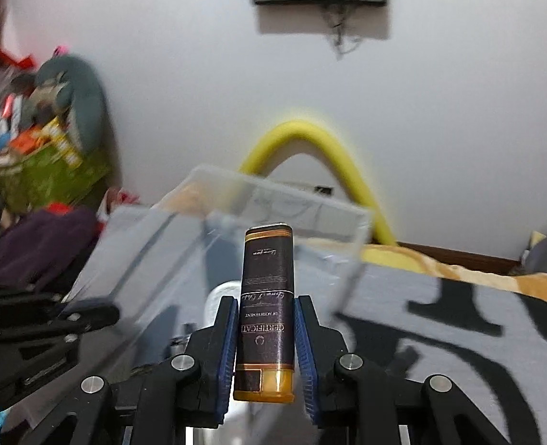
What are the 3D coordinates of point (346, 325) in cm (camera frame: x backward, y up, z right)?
(-22.6, -8.3, 6.0)

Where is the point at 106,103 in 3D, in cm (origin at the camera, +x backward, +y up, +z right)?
(-115.1, 56.5, -77.4)

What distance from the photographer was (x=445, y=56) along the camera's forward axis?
70.1cm

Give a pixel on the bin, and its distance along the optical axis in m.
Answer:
(219, 202), 0.285 m

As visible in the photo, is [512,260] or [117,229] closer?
[117,229]

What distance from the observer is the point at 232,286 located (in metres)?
0.218

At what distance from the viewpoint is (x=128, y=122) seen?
119.1 cm

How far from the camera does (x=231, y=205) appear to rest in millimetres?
281

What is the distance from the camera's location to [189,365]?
0.073 meters

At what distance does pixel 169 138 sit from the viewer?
1.193 metres

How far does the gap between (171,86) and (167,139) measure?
0.252 m

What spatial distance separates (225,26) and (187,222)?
85.6cm

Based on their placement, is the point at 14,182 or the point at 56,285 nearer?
the point at 56,285

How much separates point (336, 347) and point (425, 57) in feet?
3.153

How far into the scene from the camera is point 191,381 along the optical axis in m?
0.070

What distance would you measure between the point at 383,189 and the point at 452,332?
0.921m

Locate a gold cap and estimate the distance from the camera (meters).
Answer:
[277,383], 0.091 meters

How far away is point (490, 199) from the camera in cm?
92.2

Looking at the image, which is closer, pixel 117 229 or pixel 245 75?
pixel 117 229
